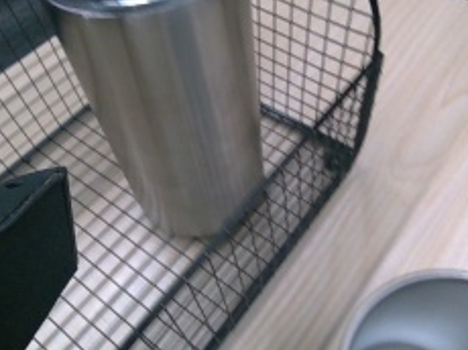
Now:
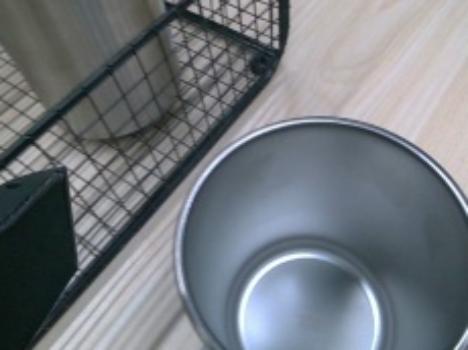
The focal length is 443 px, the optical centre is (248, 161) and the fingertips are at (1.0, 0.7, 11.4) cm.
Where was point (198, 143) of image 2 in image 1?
[281, 240]
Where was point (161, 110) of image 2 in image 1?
[246, 207]
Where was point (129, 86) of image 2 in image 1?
[222, 186]
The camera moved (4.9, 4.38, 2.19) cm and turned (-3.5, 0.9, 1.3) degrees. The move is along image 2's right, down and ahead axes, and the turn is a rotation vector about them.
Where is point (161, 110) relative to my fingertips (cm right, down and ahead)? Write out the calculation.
Same point in image 1: (246, 207)
Lens distortion: small
Corrected for the turn = (246, 207) rotated by (3.5, -0.9, -1.3) degrees = (240, 180)
Shift in x = 240 - 161 = 79 px
Pixels from centre = 240 - 248 = -8 px
Depth = (focal length * move right - pixels from centre * move ahead) / shift = (443 * 4.9 - (-8) * 2.19) / 79 = (2170.7 - (-17.52)) / 79 = 2188.22 / 79 = 27.7 cm
Right of the camera = (x - centre x) * depth / focal length = (161 - 248) * 27.7 / 443 = -5.4 cm
Down from the camera = (y - centre y) * depth / focal length = (110 - 161) * 27.7 / 443 = -3.2 cm
Offset = (right, down, depth) - fingertips = (-5.4, -3.2, 27.7) - (1.0, 0.7, 11.4) = (-6.4, -3.9, 16.3) cm
Would the fingertips close on that exact spot? no
